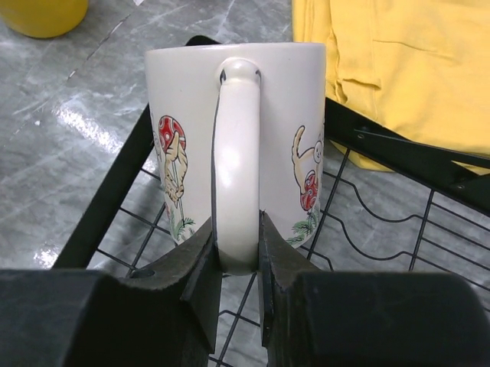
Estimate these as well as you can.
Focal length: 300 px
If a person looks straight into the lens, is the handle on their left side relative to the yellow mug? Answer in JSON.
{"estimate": "yes"}
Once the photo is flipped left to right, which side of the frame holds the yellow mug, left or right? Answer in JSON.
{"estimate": "right"}
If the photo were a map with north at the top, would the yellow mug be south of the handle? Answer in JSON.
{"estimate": "no"}
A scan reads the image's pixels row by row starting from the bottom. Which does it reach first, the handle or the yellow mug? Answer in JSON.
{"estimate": "the handle"}
